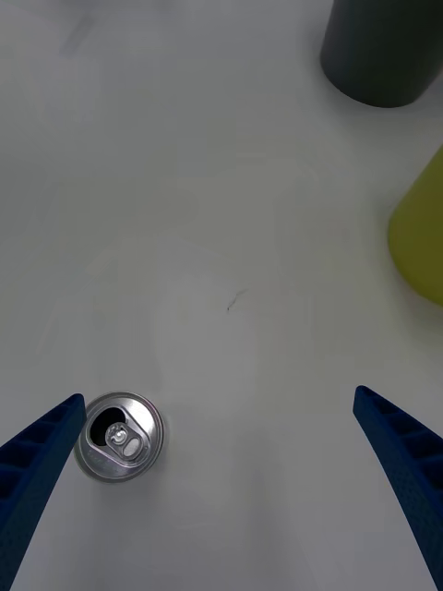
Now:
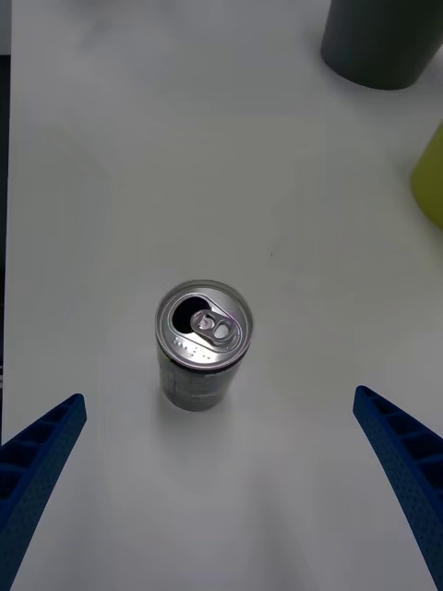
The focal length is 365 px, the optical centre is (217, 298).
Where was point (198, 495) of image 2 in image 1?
[129, 546]
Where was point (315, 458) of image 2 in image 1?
[238, 518]
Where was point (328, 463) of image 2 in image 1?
[250, 523]
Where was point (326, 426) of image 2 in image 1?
[254, 488]
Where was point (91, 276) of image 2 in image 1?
[52, 330]
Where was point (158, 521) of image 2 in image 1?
[91, 568]
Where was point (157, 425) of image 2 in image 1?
hidden
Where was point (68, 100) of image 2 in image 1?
[44, 125]
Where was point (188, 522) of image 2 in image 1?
[117, 570]
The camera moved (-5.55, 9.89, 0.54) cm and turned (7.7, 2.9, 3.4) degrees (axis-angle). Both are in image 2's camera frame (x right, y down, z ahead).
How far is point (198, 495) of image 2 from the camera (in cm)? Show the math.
Match in image 1: (129, 546)
Lens distortion: too large to triangulate
Estimated depth ≈ 23.8 cm
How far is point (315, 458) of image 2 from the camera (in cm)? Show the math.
Match in image 1: (238, 518)
Lens distortion: small
Corrected for the turn = (238, 518) rotated by (-7.7, -2.9, -3.4) degrees = (236, 589)
Shift in y = 589 - 458 = 131 px
Pixels from centre = 589 - 298 = 291 px
Depth = (focal length × move down - pixels from centre × move ahead) / shift = (365 × 9.89 - 291 × 0.54) / 131 = (3609.85 - 157.14) / 131 = 3452.71 / 131 = 26.4 cm
